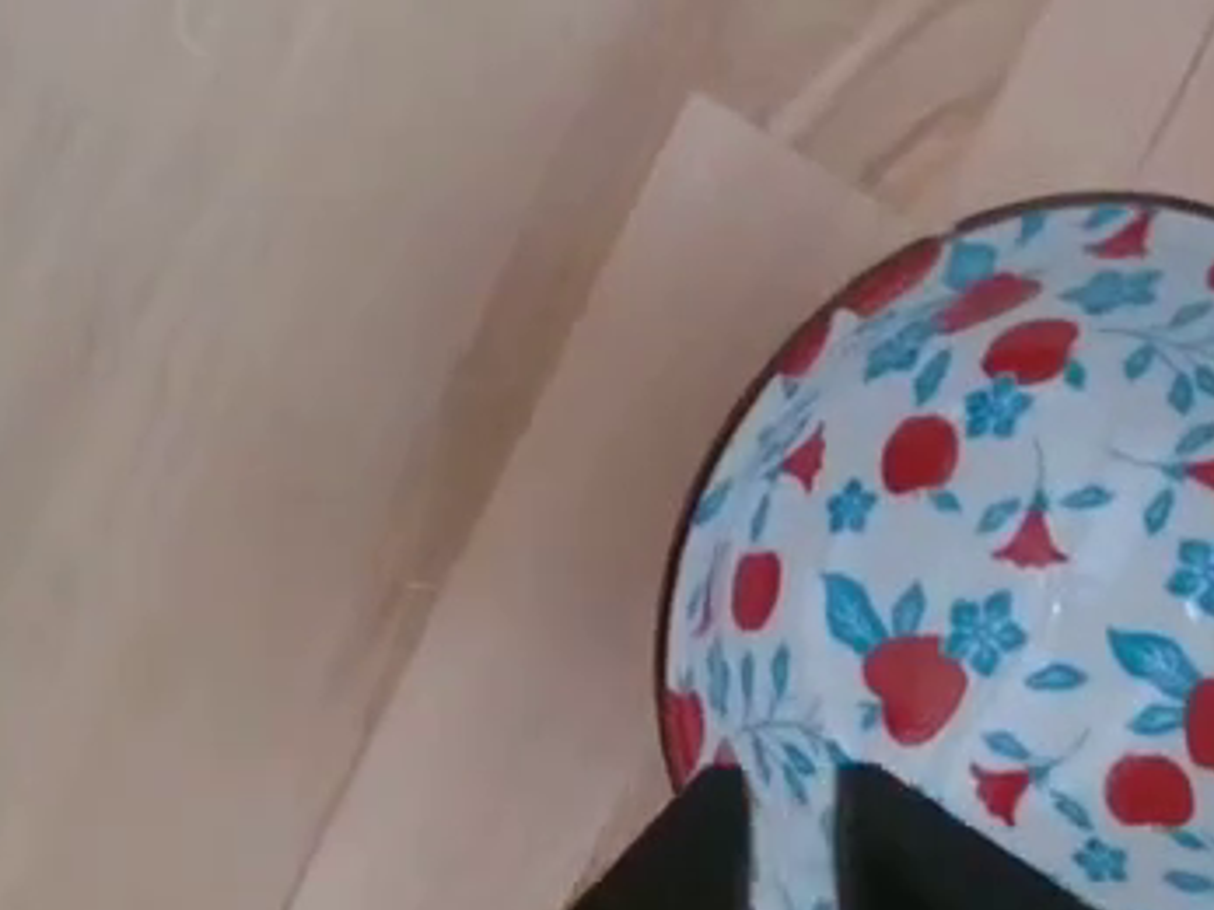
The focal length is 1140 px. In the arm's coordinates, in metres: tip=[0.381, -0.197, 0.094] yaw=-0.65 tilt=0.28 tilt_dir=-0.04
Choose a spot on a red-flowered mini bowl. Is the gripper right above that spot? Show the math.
Red-flowered mini bowl: pixel (1061, 561)
Where the gripper would land: (691, 702)
Error right in the picture ≈ 0.077 m
Error up in the picture ≈ 0.012 m
Picture right, in the arm's axes = (cos(yaw), sin(yaw)) = (cos(-0.65), sin(-0.65)) = (0.796, -0.605)
Picture up, in the arm's axes = (-sin(yaw), cos(yaw)) = (0.605, 0.796)
Move = error right × picture right + error up × picture up = 0.077 × (0.796, -0.605) + 0.012 × (0.605, 0.796) = (0.069, -0.037) m
Target = tip + move = (0.381, -0.197) + (0.069, -0.037) = (0.450, -0.234) m
Length of the move = √(0.069² + (-0.037)²) = 0.078 m
Lined up (within 0.02 m)? 0.078 ≥ 0.02, so no
